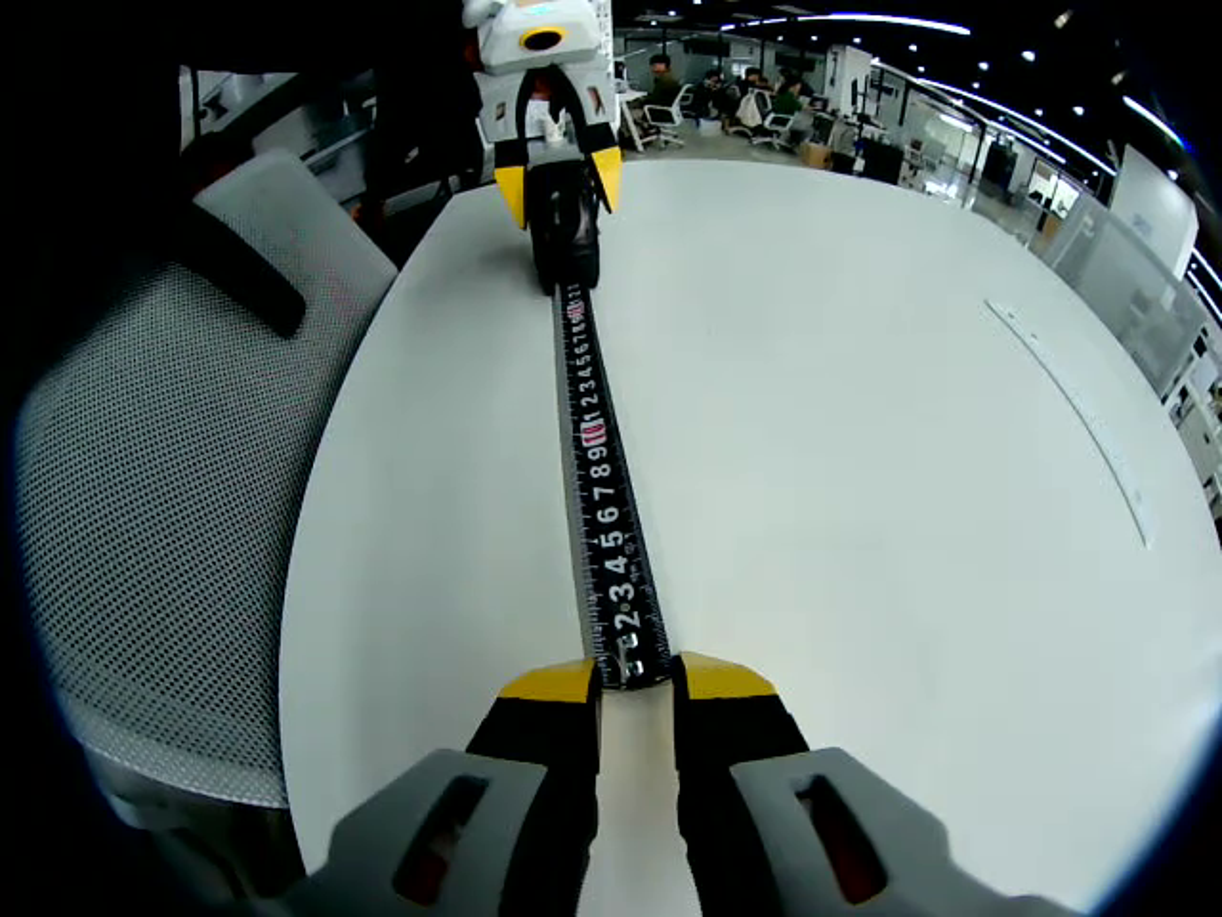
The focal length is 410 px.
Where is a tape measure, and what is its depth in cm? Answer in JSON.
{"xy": [625, 629], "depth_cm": 12.2}
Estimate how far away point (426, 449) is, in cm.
18.5
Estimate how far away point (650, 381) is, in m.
0.203
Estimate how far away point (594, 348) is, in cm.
20.4
